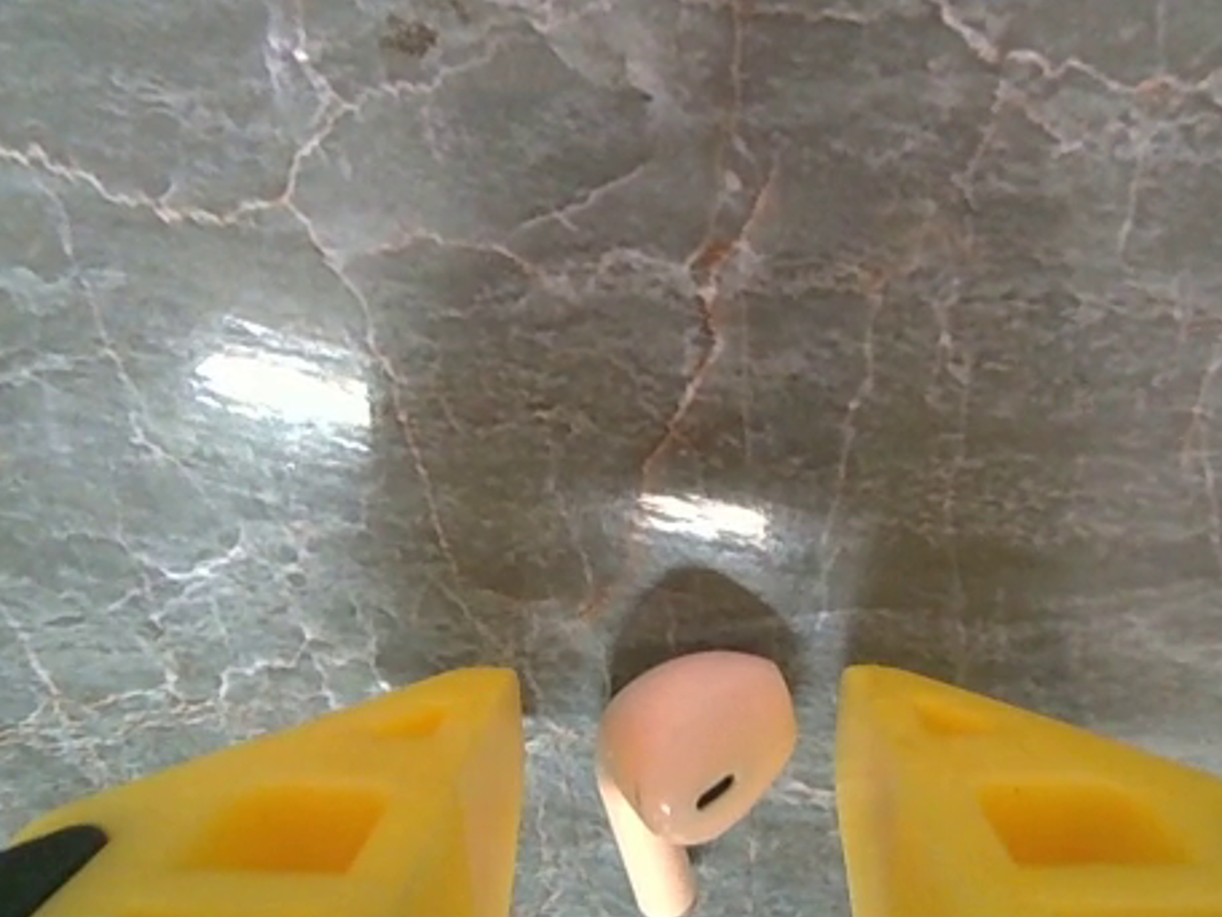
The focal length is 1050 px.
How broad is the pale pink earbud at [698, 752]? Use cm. Just about 1.5 centimetres.
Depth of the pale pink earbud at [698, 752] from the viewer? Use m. It's about 0.088 metres away.
